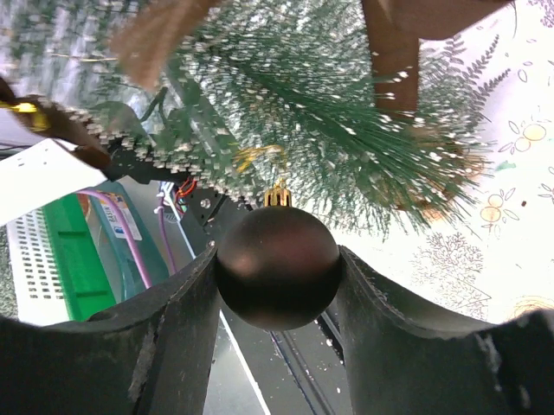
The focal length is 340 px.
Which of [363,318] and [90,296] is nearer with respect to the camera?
[363,318]

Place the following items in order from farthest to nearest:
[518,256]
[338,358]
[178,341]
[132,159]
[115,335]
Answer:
[132,159] > [338,358] > [518,256] > [178,341] > [115,335]

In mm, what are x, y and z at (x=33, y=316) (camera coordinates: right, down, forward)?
(-271, 116, 368)

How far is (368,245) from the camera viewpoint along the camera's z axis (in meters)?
0.305

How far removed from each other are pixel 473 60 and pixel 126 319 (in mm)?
290

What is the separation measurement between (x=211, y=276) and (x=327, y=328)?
0.239 meters

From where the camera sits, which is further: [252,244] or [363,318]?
[252,244]

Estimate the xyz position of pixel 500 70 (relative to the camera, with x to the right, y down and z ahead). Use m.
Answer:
(0.159, -0.101, 0.241)

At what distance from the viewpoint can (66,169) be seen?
1.249 feet

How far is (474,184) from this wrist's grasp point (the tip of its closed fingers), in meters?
0.181

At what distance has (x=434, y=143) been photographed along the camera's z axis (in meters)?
0.155

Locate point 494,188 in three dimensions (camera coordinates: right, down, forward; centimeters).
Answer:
(15.3, -1.6, 24.0)

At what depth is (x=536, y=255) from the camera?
0.222 m

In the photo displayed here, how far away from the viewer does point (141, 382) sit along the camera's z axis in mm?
64

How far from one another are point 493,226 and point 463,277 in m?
0.043

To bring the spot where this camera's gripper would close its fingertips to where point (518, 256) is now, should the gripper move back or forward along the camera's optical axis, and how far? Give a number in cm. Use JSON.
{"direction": "forward", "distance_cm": 7.9}

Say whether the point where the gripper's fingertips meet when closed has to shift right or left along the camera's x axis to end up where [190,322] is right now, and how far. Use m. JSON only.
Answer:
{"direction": "left", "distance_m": 0.024}

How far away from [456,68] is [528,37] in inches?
1.82

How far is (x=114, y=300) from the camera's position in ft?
1.470

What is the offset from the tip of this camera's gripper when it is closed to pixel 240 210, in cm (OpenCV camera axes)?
(-4.8, -2.0, 27.2)

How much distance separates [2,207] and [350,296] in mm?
419

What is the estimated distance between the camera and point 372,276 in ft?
0.340

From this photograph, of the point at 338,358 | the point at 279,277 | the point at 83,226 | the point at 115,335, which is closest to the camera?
the point at 115,335

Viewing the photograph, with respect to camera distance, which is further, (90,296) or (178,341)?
(90,296)

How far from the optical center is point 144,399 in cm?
6.9

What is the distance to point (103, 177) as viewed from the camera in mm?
406

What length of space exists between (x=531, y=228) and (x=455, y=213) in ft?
0.157
